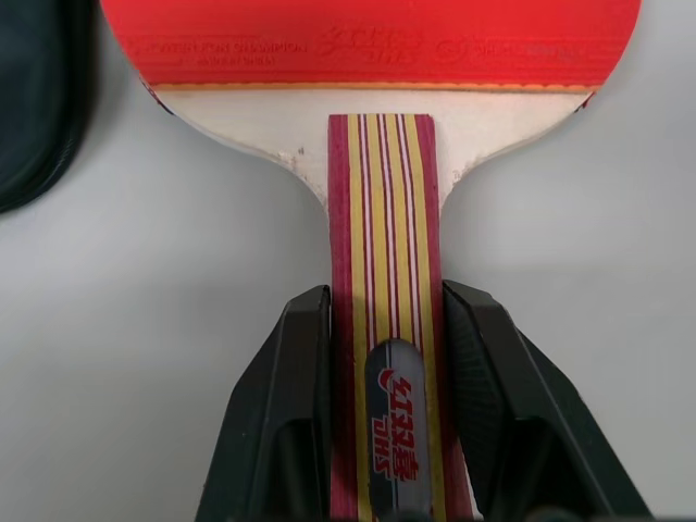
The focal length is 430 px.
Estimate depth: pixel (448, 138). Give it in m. Around 0.103 m.
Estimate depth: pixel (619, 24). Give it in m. Around 0.105 m.
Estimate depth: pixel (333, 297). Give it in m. Around 0.088 m.
